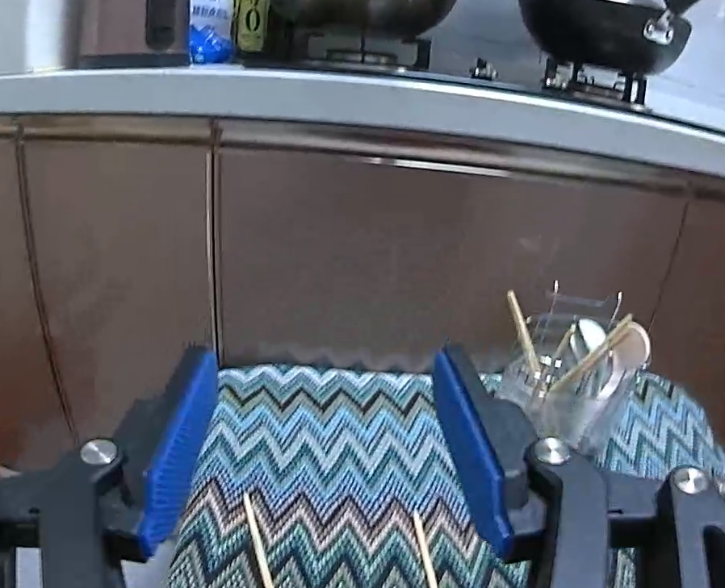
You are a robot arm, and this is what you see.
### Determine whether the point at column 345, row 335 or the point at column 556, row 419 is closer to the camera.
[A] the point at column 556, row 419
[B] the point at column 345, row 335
A

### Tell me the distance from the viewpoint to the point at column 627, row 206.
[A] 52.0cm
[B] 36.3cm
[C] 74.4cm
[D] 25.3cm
A

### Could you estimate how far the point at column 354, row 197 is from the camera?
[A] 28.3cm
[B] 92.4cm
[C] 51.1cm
C

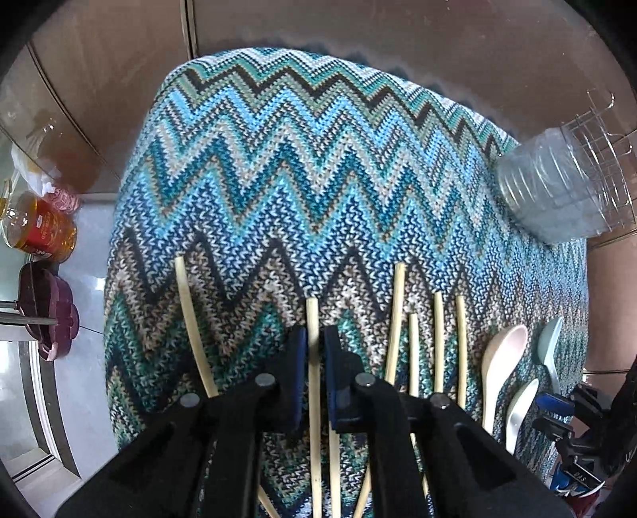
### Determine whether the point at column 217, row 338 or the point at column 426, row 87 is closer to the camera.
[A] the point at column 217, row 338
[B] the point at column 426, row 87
A

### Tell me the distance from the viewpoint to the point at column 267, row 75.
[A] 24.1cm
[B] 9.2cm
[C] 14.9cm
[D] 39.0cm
C

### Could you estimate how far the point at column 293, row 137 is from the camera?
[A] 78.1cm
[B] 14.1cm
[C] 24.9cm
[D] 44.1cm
B

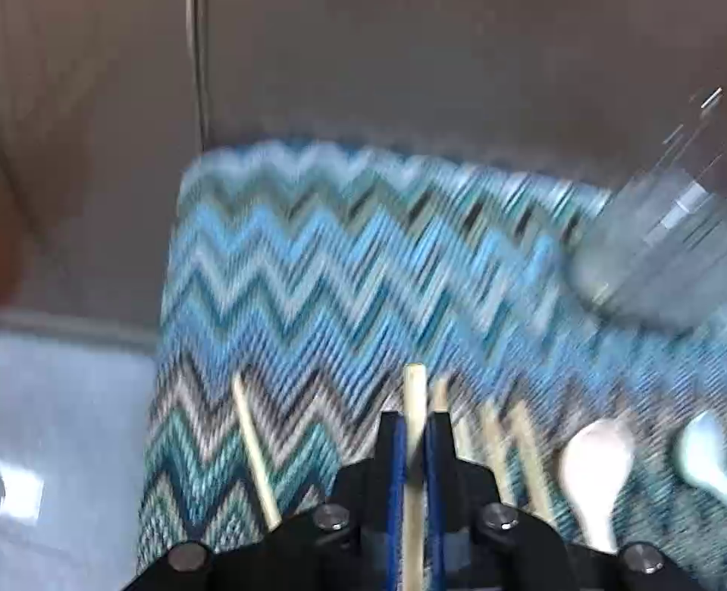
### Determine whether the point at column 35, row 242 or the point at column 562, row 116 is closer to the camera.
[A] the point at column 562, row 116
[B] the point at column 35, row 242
A

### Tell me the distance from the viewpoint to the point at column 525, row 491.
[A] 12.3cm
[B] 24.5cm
B

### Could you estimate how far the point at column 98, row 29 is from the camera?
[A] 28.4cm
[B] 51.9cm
A

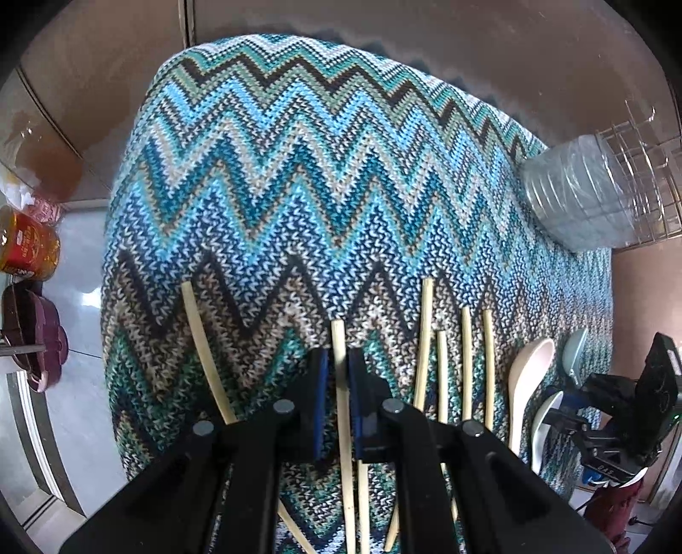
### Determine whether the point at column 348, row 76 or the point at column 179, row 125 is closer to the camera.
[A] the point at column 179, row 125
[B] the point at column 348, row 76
A

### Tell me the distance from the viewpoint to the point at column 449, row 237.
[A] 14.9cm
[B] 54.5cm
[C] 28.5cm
A

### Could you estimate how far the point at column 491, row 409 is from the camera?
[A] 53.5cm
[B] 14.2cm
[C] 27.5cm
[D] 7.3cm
B

